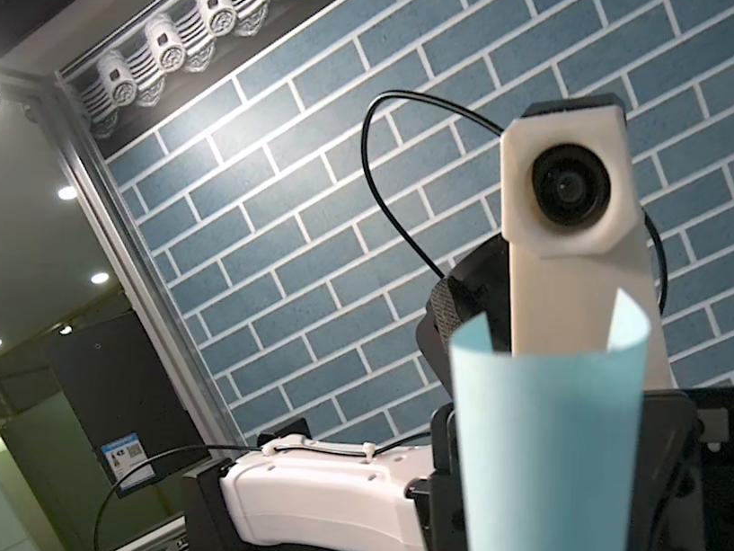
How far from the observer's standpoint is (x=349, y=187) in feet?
2.389

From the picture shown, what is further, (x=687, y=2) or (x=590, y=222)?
(x=687, y=2)

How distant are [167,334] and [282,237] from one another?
19.2 centimetres

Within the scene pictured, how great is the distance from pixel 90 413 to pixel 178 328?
0.656 ft

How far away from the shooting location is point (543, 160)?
0.525ft

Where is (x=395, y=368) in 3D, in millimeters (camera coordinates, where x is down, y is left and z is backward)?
(105, -39, -730)

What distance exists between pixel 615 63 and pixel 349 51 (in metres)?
0.281

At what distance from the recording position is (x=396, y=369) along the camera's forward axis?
2.397ft

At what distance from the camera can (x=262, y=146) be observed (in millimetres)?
766

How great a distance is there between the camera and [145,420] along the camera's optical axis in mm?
916

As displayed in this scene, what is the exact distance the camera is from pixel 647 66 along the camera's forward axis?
0.590m

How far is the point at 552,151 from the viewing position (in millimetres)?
159

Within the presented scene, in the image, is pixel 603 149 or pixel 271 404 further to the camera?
pixel 271 404

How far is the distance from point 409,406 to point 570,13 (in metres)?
0.435

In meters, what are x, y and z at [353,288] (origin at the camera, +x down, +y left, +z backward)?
(0.017, 0.008, -0.739)

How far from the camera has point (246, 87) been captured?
0.766 meters

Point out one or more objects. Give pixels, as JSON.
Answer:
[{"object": "paper", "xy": [544, 518]}]

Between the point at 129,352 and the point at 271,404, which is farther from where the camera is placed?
the point at 129,352
